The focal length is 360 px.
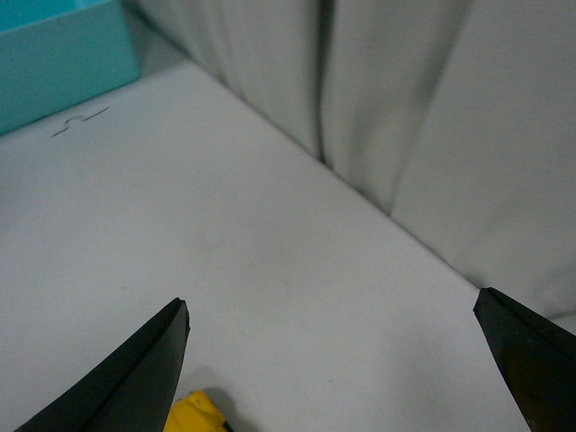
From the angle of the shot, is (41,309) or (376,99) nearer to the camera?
(376,99)

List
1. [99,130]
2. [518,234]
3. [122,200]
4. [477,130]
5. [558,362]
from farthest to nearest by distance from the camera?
[99,130] > [122,200] > [518,234] > [477,130] > [558,362]

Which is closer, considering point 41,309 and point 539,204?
point 539,204

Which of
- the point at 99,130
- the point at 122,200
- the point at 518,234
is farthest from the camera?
the point at 99,130

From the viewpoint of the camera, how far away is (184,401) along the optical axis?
23.9 centimetres

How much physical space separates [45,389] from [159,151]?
0.253 meters

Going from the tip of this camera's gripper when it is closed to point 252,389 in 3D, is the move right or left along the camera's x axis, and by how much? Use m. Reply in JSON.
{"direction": "left", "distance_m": 0.035}

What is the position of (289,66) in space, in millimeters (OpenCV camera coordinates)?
(1, -131, 303)

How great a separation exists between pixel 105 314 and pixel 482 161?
1.005 ft

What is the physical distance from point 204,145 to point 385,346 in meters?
0.287

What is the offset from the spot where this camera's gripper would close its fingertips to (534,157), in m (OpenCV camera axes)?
(0.115, -0.054, 0.077)

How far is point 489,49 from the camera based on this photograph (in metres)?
0.158

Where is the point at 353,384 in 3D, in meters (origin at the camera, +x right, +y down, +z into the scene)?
(0.049, 0.124, 0.268)

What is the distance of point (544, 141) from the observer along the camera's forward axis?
16.8cm

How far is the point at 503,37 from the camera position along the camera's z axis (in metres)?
0.150

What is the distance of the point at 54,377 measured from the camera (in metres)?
0.275

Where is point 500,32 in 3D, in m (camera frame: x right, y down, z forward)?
(0.090, -0.079, 0.150)

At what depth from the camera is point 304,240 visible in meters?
0.340

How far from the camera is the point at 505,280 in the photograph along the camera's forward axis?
0.873 feet

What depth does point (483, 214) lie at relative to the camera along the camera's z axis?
23.3 centimetres

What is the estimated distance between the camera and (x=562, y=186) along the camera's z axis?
0.584ft

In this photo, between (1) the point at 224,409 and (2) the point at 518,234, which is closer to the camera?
(2) the point at 518,234

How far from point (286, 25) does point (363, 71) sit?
0.073 m

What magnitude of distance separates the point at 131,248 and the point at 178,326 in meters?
0.270

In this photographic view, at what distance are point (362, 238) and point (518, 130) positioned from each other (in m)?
0.183

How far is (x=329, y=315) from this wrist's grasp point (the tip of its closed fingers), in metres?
0.208

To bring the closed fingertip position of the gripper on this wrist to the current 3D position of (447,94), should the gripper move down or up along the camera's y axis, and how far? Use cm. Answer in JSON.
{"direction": "up", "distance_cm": 9.0}
